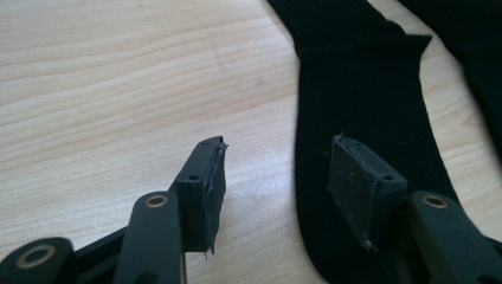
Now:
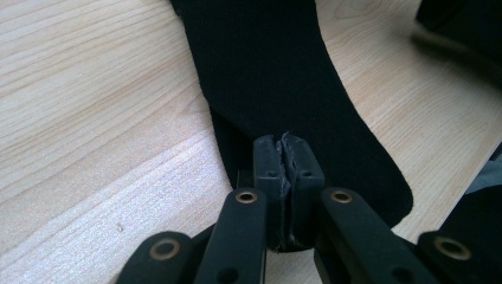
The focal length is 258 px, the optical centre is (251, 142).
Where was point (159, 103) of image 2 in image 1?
[445, 111]
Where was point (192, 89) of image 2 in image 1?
[470, 106]
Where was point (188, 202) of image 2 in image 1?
[482, 192]
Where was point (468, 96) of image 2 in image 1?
out of view
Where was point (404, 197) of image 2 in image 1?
out of view
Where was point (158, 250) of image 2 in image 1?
on the gripper
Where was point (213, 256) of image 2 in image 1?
on the gripper
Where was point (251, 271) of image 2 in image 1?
on the gripper
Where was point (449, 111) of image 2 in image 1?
out of view
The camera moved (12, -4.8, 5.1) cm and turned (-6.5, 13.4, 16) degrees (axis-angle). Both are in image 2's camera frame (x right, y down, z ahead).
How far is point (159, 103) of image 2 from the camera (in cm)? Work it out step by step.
In image 1: (445, 111)
Lens distortion: small
Corrected for the turn = (445, 111) rotated by (6.5, -13.4, -16) degrees = (350, 47)
Disparity in x = 350 - 159 = 191 px
Pixels from centre = 350 - 251 = 99 px
Depth = (focal length * move right - pixels from centre * move ahead) / disparity = (258 * 12 - 99 * 5.1) / 191 = (3096 - 504.9) / 191 = 2591.1 / 191 = 13.6 cm
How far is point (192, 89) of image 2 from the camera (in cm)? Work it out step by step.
In image 1: (470, 106)
Lens distortion: small
Corrected for the turn = (470, 106) rotated by (6.5, -13.4, -16) degrees = (368, 38)
Disparity in x = 368 - 192 = 176 px
Pixels from centre = 368 - 251 = 117 px
Depth = (focal length * move right - pixels from centre * move ahead) / disparity = (258 * 12 - 117 * 5.1) / 176 = (3096 - 596.7) / 176 = 2499.3 / 176 = 14.2 cm
